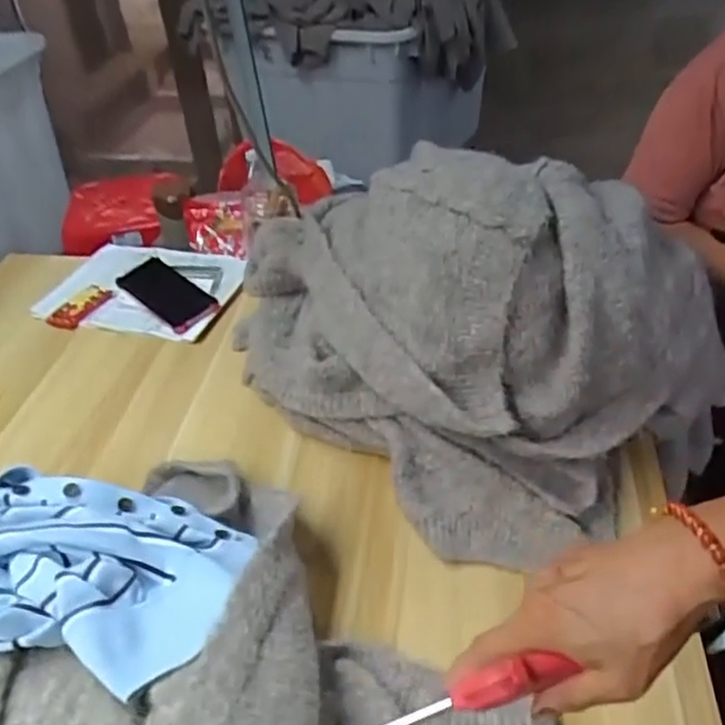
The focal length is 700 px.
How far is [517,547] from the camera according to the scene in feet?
2.220

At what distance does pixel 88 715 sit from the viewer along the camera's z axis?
49.4 cm

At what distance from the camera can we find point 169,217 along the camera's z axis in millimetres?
1419

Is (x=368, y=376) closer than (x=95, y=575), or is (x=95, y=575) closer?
(x=95, y=575)

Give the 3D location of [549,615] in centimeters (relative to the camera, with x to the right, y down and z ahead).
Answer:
(10.0, 13.5, 37.3)

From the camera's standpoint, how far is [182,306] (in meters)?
0.991

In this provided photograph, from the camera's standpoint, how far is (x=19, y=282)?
1.160 metres

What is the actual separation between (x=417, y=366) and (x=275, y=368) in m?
0.209

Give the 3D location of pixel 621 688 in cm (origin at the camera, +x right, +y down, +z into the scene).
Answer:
(13.3, 16.8, 35.8)

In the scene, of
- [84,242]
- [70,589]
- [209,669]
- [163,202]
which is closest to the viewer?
[209,669]

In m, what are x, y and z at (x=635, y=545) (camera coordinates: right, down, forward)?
(0.146, 0.098, 0.373)

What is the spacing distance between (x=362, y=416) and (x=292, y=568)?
0.202m

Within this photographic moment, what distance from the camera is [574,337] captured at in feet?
2.190

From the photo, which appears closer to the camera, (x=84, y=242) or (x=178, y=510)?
(x=178, y=510)

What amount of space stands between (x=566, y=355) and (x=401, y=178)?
0.258 metres

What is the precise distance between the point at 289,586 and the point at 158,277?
59.4cm

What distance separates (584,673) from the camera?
369 millimetres

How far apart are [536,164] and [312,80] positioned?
142.7cm

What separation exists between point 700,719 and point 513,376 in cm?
31.3

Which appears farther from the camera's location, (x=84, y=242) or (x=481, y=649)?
(x=84, y=242)

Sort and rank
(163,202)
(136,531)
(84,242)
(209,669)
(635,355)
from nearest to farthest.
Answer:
(209,669)
(136,531)
(635,355)
(163,202)
(84,242)

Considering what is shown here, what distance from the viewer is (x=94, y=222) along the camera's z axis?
5.513ft

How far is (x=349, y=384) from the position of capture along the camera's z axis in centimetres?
74.1
